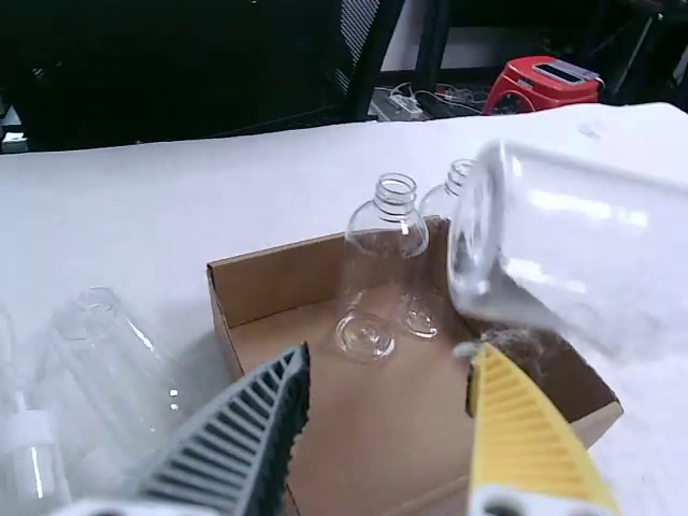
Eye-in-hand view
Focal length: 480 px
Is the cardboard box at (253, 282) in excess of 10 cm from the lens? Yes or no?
yes
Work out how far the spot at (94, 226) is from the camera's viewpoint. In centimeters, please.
35.8
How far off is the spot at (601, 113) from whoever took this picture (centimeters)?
60.2
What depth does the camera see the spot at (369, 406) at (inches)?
10.7
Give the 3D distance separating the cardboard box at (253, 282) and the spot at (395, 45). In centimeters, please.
207.4
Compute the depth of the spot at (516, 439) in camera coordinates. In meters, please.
0.094
